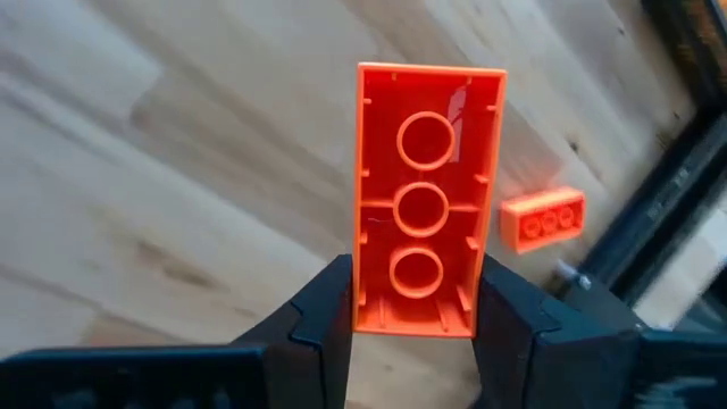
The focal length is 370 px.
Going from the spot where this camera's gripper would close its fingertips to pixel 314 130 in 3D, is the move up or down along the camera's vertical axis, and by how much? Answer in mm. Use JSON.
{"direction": "up", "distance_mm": 64}

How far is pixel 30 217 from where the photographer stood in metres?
0.186

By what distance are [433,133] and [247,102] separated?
0.152 metres

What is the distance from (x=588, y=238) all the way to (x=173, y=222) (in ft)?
1.098

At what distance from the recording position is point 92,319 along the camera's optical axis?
210 millimetres

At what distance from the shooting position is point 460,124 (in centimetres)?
8.7

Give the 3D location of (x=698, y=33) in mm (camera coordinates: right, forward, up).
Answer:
(256, 285, 134)

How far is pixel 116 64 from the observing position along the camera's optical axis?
17.9 cm

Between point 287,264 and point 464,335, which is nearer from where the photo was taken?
point 464,335

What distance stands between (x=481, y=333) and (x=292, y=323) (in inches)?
1.71

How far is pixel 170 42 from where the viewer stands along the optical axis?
184 mm

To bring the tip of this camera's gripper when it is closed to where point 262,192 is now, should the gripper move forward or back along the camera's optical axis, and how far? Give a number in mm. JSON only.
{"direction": "forward", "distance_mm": 113}

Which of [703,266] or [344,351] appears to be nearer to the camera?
[344,351]

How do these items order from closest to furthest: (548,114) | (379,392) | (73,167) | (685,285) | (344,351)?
(344,351) → (73,167) → (548,114) → (379,392) → (685,285)

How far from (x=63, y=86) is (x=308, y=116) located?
0.391ft

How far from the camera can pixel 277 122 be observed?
213 millimetres

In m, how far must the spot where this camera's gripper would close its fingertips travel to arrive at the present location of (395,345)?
0.206

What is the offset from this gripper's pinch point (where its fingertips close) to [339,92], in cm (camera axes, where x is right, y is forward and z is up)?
(-2.9, 11.1, 8.6)

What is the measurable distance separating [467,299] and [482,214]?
0.87 inches

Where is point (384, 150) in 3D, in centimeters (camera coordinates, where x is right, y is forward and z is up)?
(0.3, 8.6, 1.3)

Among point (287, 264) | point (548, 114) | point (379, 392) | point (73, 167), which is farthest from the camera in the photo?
point (379, 392)

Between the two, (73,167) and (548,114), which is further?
(548,114)

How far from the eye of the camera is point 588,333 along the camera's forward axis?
60 millimetres

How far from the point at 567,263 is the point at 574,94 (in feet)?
0.487

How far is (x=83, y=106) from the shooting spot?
180mm

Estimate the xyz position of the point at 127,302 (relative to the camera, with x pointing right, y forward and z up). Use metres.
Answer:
(-0.142, 0.214, -0.057)

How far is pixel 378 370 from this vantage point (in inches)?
11.59
